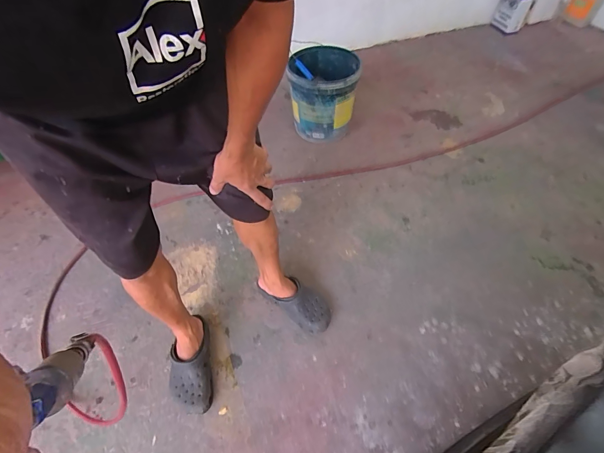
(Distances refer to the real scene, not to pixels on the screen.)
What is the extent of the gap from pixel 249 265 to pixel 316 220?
0.316m

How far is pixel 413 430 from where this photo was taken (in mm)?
881

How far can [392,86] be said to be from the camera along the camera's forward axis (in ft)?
6.375

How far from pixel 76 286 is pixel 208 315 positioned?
0.484 m

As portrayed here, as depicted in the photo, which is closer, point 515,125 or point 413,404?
point 413,404

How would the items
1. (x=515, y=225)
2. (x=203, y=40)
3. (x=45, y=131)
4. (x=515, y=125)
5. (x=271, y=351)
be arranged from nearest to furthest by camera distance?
(x=203, y=40) → (x=45, y=131) → (x=271, y=351) → (x=515, y=225) → (x=515, y=125)

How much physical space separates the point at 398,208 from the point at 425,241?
6.76 inches

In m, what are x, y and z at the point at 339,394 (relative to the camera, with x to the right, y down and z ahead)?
(0.102, 0.457, 0.930)

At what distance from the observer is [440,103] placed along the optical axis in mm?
1864

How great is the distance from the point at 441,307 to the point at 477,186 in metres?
0.622

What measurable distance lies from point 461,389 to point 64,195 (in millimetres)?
1032

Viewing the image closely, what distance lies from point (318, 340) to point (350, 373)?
127mm

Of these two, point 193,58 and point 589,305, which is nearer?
point 193,58

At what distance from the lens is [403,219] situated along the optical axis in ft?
4.281

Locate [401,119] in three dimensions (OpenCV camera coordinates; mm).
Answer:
(522, -558, 1771)

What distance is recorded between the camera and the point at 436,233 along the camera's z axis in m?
1.270

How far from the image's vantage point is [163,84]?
1.053ft

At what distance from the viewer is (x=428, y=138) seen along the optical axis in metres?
1.620

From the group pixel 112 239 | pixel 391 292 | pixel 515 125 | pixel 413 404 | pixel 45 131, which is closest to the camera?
pixel 45 131

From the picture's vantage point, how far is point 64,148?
1.614 feet

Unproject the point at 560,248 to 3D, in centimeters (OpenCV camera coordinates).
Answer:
(93.1, 7.8, 121.6)

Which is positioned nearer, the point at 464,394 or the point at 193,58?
the point at 193,58

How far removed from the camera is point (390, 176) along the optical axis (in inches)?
57.88
